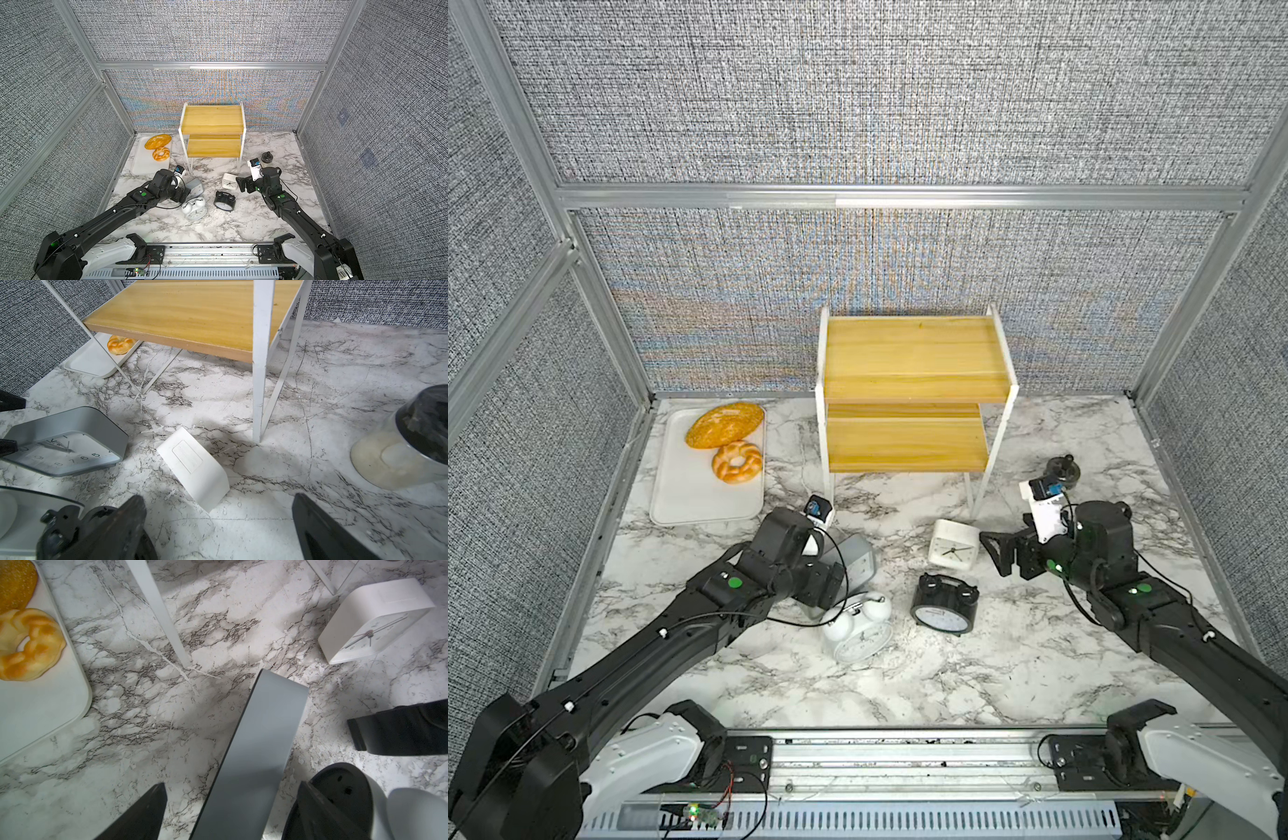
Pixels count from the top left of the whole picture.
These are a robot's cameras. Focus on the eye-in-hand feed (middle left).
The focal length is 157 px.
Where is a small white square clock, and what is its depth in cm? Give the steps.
Location: (194, 469)
Opposite edges: (180, 482), (210, 455)
Span in pixels = sqrt((210 - 180)^2 + (482 - 455)^2) = 40 px
Physical span: about 4.1 cm
Depth = focal length * physical span / span in pixels = 157 * 4.1 / 40 = 16.1 cm
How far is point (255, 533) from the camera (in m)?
0.199
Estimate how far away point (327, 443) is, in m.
0.237
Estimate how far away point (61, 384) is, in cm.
47.6
